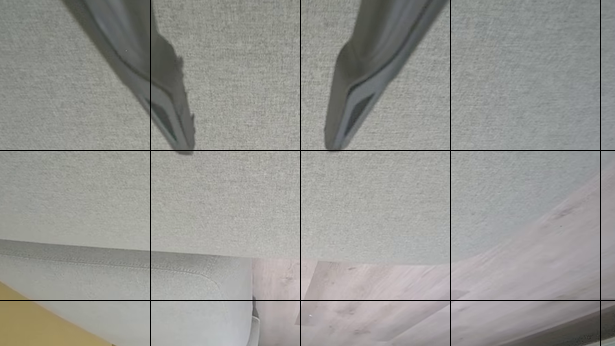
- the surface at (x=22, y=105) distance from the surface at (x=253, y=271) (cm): 139.4
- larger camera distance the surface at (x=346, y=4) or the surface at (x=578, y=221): surface at (x=578, y=221)
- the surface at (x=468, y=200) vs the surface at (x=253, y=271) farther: surface at (x=253, y=271)
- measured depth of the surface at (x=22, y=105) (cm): 20.8
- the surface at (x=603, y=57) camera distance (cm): 21.0
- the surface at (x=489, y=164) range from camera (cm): 28.2
